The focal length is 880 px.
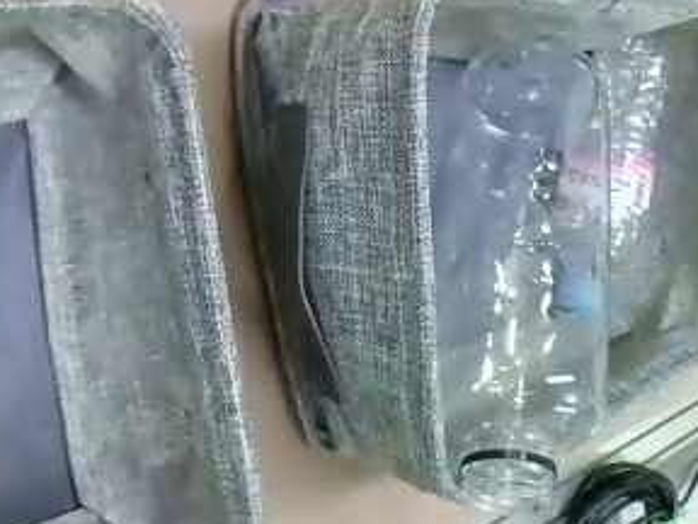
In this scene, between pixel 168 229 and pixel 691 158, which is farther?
pixel 691 158

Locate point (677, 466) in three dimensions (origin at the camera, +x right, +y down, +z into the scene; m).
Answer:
(0.341, 0.211, 0.855)

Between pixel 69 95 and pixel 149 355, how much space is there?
4.30 inches

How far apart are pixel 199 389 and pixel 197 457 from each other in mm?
38

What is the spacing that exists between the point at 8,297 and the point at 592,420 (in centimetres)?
28.2

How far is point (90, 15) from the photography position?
0.292 m

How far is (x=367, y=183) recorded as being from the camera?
34.2 cm

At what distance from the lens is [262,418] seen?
412 millimetres

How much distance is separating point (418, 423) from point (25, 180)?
0.186 m

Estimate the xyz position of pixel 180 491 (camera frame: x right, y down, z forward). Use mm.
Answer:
(-72, 92, 352)

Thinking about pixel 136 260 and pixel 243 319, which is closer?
pixel 136 260

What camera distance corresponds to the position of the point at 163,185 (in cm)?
31.6

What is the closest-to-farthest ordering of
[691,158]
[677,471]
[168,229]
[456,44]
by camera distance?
1. [168,229]
2. [456,44]
3. [691,158]
4. [677,471]

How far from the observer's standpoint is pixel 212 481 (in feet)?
1.100

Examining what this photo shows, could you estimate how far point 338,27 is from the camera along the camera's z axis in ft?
1.134

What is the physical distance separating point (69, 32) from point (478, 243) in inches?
10.21

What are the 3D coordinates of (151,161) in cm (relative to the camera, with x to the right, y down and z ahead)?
(-7.5, -3.9, 32.6)

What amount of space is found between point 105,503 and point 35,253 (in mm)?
104

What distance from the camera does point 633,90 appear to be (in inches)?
19.36

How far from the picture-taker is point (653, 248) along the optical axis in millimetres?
552

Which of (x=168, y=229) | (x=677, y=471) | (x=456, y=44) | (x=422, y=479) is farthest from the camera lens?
(x=677, y=471)

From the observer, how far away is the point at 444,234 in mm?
469

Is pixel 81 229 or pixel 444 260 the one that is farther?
pixel 444 260
